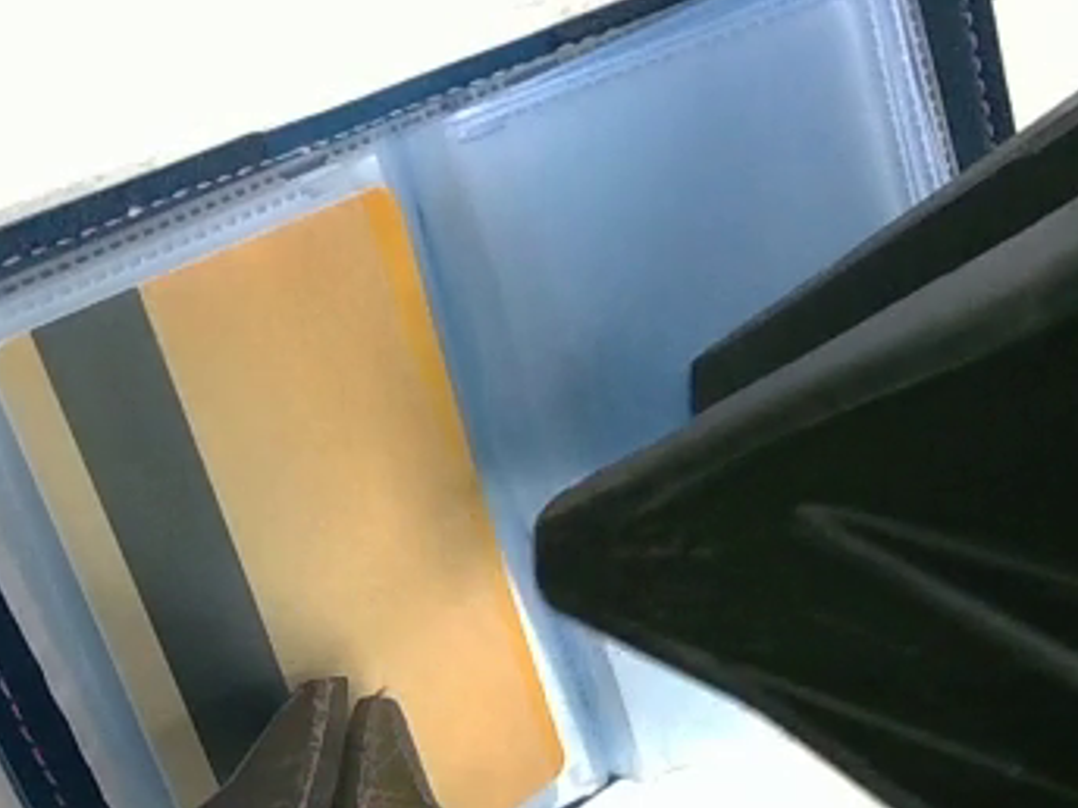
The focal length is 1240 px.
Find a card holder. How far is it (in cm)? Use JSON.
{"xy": [593, 202], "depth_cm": 15.4}
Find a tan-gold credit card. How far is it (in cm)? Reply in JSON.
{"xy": [239, 424], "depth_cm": 13.9}
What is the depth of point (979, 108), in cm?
16.4
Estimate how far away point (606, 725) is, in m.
0.18
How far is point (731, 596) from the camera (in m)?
0.12
